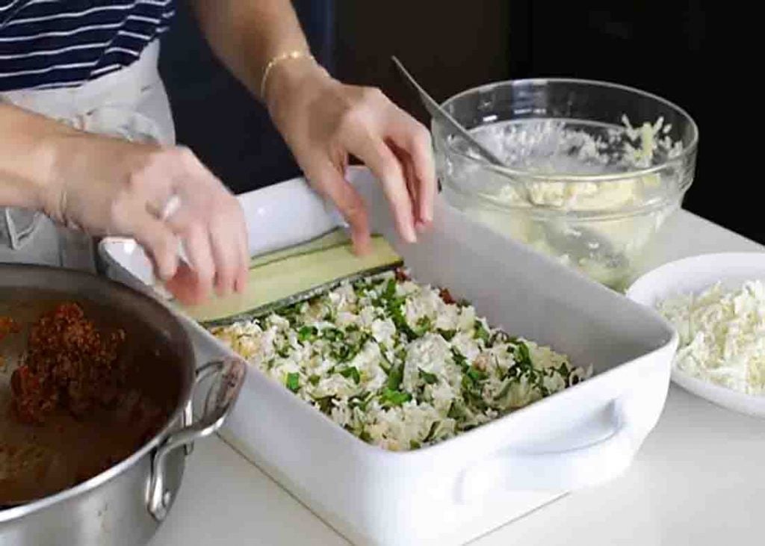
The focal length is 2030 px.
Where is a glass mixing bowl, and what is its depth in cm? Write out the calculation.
Location: (571, 168)
Endpoints: (434, 140), (683, 191)
Span in the image = √((683 - 434)² + (191 - 140)²) = 254 px
Real span ≈ 21.8 cm
Distance from the camera = focal length × real span / span in the image = 2030 × 21.8 / 254 = 174.2 cm
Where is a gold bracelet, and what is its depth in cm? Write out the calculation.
Location: (279, 60)
Endpoints: (260, 83), (307, 51)
Span in the image = √((307 - 260)² + (83 - 51)²) = 57 px
Real span ≈ 4.8 cm
Distance from the camera = focal length × real span / span in the image = 2030 × 4.8 / 57 = 170.9 cm
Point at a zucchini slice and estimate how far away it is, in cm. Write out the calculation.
Location: (296, 277)
Endpoints: (186, 314), (388, 245)
Span in the image = √((388 - 186)² + (314 - 245)²) = 213 px
Real span ≈ 17.1 cm
Distance from the camera = focal length × real span / span in the image = 2030 × 17.1 / 213 = 163.0 cm
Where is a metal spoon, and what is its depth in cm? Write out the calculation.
Location: (551, 232)
Endpoints: (391, 58), (618, 267)
Span in the image = √((618 - 391)² + (267 - 58)²) = 309 px
Real span ≈ 25.7 cm
Distance from the camera = focal length × real span / span in the image = 2030 × 25.7 / 309 = 168.8 cm
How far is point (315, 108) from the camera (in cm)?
165.6
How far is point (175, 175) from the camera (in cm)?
140.4
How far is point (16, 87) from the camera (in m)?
1.780
